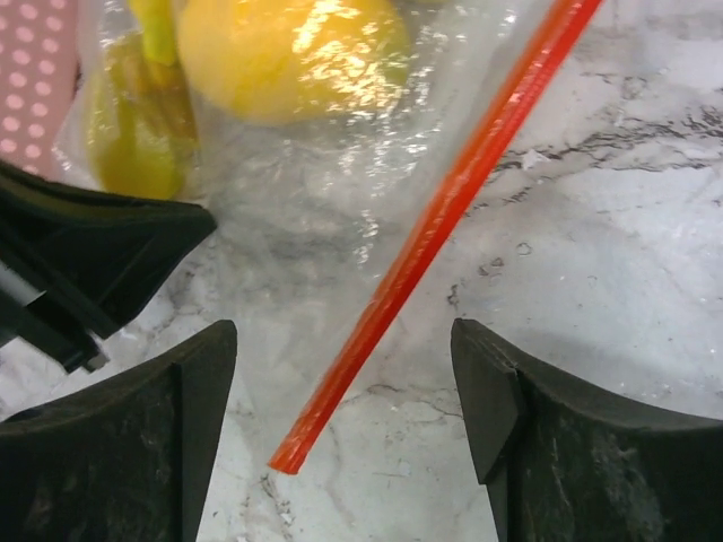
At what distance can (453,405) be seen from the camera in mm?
197

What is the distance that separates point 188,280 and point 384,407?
14.7 cm

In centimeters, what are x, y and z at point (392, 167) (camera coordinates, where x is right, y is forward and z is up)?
(1.4, 21.2, 5.0)

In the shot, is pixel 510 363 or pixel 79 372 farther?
pixel 79 372

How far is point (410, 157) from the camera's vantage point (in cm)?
20.8

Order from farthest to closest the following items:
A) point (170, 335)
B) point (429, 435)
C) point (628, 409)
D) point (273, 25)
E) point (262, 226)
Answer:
1. point (170, 335)
2. point (262, 226)
3. point (429, 435)
4. point (273, 25)
5. point (628, 409)

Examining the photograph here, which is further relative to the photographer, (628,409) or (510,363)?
(510,363)

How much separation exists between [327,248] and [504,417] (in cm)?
14.5

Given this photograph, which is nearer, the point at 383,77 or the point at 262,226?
the point at 383,77

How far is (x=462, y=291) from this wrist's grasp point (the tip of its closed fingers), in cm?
6.9

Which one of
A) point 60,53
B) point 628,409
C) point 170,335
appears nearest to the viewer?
point 628,409

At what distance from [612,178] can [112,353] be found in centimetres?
31.9

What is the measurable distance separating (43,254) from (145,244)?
48mm

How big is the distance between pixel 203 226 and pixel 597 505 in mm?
234

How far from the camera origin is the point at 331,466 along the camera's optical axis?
22.6cm

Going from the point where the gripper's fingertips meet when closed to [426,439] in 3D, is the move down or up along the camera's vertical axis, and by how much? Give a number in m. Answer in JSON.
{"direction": "down", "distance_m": 0.058}

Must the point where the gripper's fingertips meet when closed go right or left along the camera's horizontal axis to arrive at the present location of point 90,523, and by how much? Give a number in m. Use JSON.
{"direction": "left", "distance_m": 0.037}

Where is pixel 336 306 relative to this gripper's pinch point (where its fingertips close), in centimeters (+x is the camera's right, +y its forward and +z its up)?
(-0.7, 7.6, 0.1)

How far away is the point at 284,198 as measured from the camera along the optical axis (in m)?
0.241

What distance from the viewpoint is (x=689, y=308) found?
0.517ft

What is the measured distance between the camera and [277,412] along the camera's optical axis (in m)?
0.242

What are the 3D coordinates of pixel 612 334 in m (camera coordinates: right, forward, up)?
(0.095, 0.169, -0.024)

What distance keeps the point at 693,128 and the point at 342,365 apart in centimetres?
15.4

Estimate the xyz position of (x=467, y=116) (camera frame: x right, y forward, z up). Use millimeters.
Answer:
(46, 195, 69)

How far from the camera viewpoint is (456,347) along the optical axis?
14.9 centimetres

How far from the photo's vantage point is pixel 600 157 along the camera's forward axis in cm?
17.1

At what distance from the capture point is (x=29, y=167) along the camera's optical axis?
31.4cm
